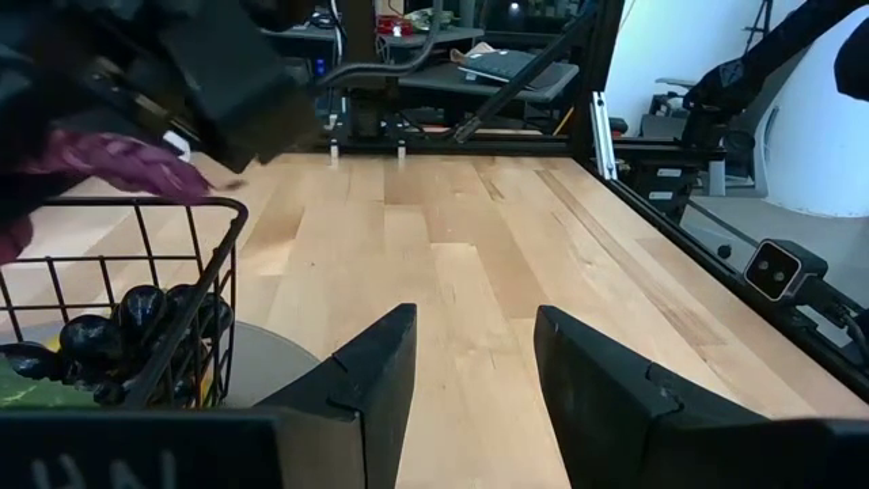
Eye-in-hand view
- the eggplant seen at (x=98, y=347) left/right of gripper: left
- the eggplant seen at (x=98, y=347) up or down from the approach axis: down
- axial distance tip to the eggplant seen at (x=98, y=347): 8.4 cm
